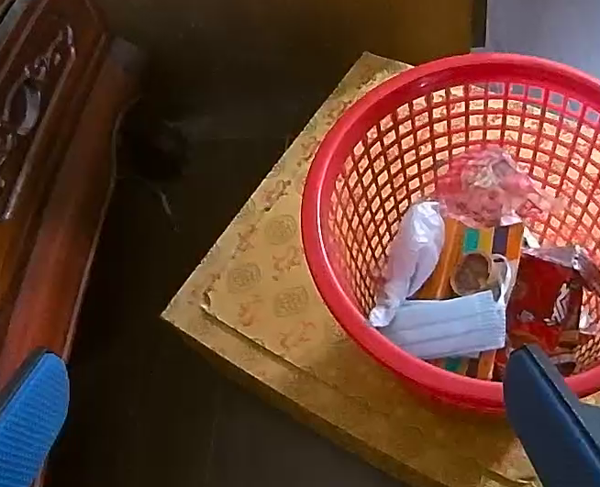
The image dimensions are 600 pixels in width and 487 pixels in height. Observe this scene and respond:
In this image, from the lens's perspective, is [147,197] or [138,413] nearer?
[138,413]

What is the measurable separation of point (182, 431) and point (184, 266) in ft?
0.670

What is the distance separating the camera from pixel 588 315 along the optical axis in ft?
1.022

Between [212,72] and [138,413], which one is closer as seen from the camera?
[138,413]

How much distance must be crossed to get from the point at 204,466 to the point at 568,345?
40.4cm

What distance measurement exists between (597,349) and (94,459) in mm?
534

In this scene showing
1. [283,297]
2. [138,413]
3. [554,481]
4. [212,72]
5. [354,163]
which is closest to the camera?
[554,481]

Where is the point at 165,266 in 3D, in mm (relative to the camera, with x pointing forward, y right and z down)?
(692, -167, 30)

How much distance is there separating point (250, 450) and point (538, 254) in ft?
1.233

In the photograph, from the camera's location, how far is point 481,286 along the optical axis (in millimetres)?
330

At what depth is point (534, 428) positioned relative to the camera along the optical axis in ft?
0.340

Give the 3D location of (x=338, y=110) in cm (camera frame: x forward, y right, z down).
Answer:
(55.0, 3.9, -13.2)

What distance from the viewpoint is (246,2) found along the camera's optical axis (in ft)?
1.977

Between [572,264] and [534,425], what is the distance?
223 mm

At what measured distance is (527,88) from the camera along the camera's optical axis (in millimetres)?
315

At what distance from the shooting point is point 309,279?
462 millimetres

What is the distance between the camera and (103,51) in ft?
1.756

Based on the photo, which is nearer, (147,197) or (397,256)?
(397,256)

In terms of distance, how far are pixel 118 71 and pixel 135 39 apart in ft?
0.406

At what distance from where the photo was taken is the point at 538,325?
312 mm

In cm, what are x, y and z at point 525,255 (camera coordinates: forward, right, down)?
(32.6, 13.7, 0.9)

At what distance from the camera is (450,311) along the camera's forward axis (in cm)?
31.8

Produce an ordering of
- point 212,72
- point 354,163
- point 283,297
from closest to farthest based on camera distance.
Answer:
point 354,163, point 283,297, point 212,72
